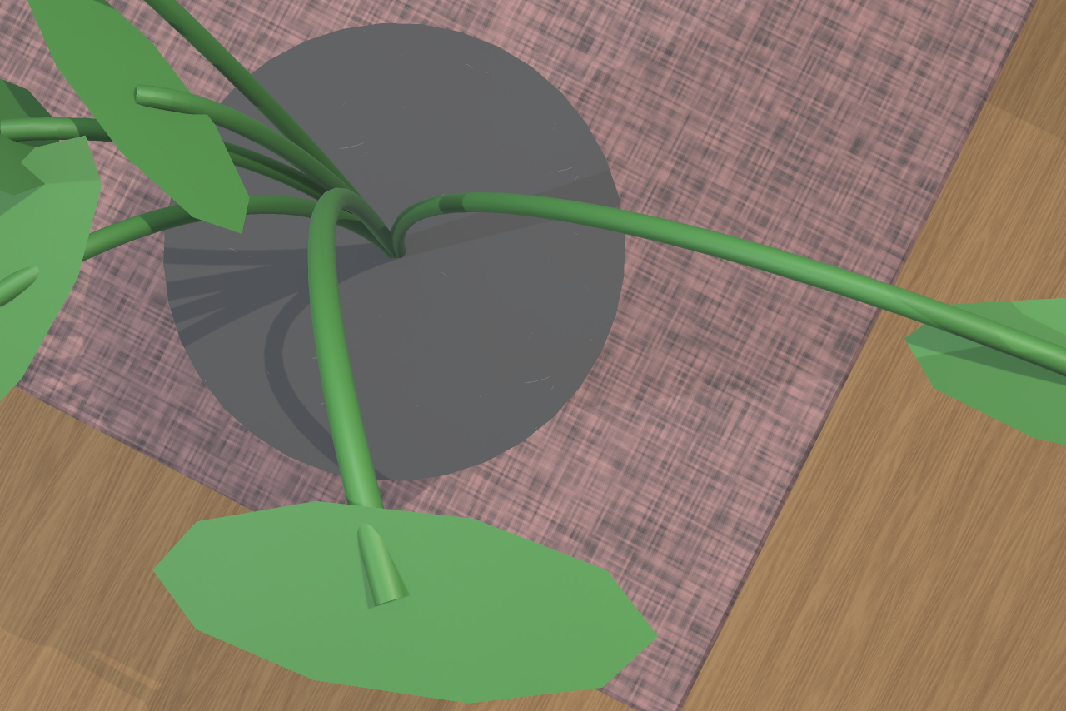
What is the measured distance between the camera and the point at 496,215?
1.569ft

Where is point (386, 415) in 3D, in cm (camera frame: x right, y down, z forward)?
(-4.2, 1.7, 47.4)

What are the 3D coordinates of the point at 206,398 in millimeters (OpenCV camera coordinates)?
(-116, 15, 594)

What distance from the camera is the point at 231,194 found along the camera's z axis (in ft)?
0.966

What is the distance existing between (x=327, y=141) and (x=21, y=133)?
0.626 feet

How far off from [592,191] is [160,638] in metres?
0.805

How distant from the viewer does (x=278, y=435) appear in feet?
1.553

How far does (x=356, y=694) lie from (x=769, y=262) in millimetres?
973

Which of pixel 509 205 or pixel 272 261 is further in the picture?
pixel 272 261

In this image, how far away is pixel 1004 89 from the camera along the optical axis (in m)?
1.220

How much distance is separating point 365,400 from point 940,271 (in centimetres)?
81.5

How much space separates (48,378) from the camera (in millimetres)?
595

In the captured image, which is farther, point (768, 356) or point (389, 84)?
point (768, 356)

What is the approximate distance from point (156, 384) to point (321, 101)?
15.9 centimetres

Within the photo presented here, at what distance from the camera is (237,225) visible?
0.291 m

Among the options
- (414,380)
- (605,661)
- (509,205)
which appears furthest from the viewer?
(414,380)

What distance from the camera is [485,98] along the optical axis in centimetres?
48.1

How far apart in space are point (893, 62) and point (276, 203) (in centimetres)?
32.7

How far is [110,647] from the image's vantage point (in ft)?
3.902

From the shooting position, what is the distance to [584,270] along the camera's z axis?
0.477 metres

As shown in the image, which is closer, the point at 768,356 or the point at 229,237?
the point at 229,237

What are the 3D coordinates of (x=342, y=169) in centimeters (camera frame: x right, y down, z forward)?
(-5.5, -5.4, 47.9)

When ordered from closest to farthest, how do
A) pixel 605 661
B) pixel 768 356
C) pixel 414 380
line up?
1. pixel 605 661
2. pixel 414 380
3. pixel 768 356
